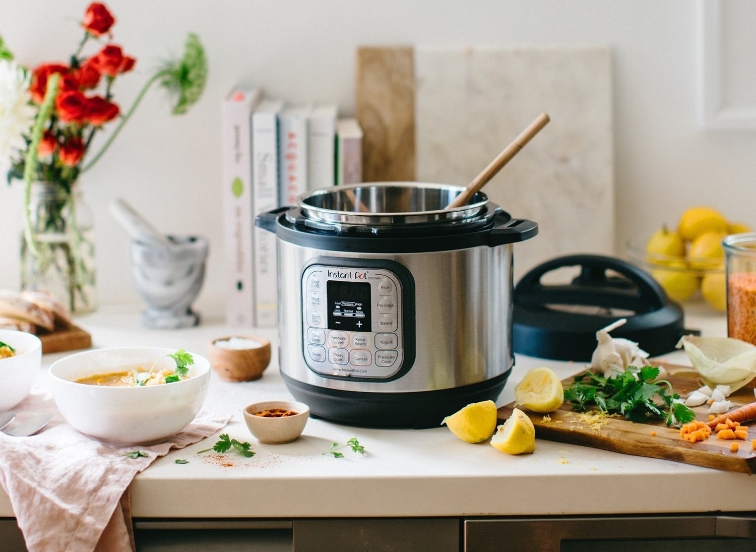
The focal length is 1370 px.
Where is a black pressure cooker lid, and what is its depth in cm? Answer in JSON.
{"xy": [592, 309], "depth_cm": 191.3}
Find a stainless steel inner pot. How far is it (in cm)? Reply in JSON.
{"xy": [388, 203], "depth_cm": 170.8}
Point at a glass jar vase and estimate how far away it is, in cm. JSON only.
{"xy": [59, 246], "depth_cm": 200.3}
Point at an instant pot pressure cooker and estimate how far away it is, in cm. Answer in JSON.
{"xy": [394, 300], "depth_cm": 148.6}
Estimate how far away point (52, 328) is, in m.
1.857
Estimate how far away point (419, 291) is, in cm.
148.8
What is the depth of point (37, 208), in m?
1.985
